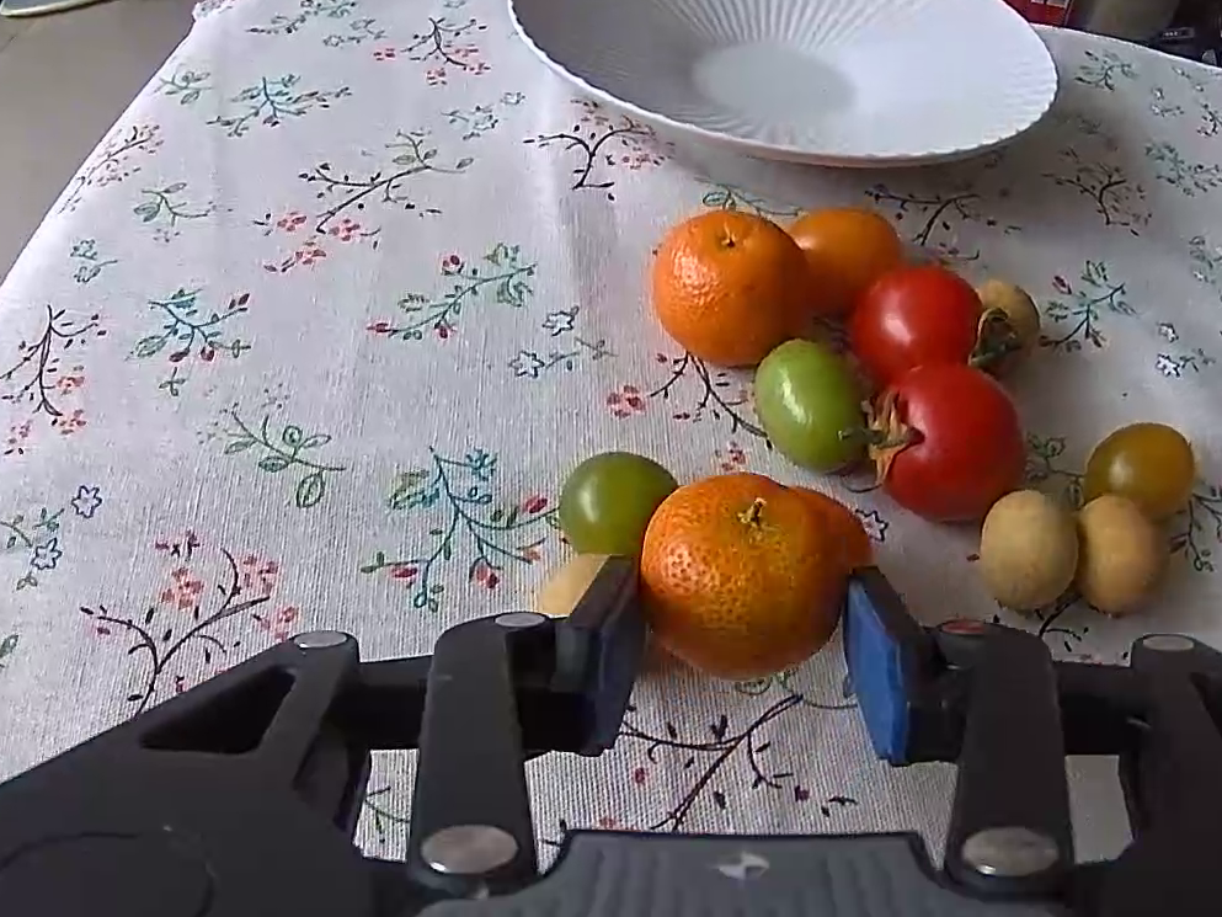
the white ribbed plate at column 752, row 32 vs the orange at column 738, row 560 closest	the orange
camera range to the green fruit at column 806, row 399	0.219 metres
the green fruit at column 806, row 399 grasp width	0.026 metres
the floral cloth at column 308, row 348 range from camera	0.232 metres
